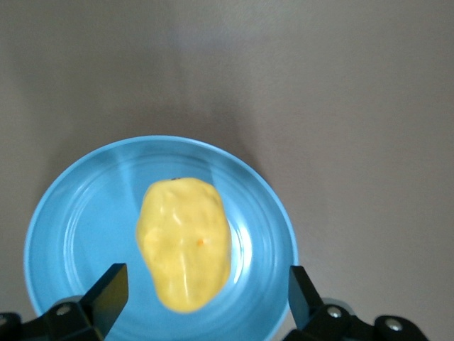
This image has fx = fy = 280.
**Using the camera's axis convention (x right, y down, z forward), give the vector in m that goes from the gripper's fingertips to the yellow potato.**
-0.016, -0.025, 0.000

